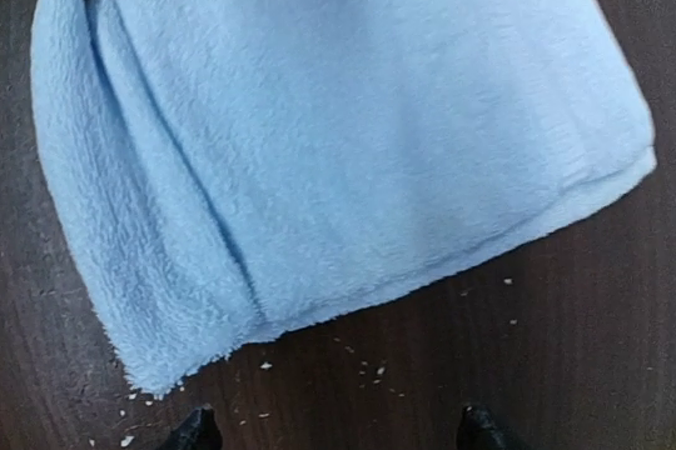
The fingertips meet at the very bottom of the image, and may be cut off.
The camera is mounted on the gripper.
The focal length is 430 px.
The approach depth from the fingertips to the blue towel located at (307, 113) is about 3.8 in.
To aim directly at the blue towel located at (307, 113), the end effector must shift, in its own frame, up.
